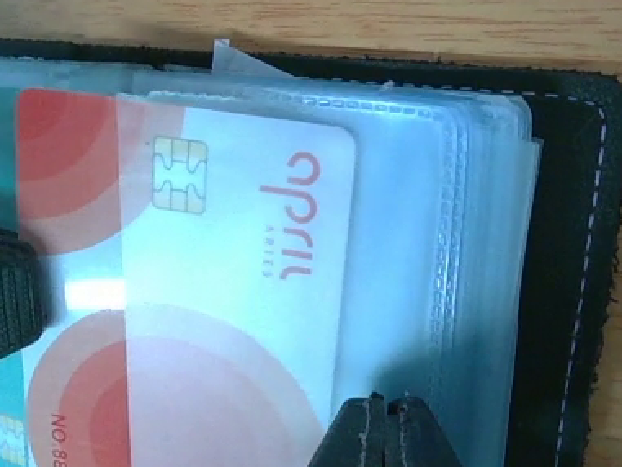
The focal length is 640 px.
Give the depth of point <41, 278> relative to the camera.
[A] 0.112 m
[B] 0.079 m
A
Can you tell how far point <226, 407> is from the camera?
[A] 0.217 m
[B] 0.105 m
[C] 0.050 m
B
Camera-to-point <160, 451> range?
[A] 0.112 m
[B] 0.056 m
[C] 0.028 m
A
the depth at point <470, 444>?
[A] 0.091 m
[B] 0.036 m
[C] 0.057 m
A
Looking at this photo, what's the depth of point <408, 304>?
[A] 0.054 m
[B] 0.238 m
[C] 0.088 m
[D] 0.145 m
C
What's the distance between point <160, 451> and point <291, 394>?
0.028 m.
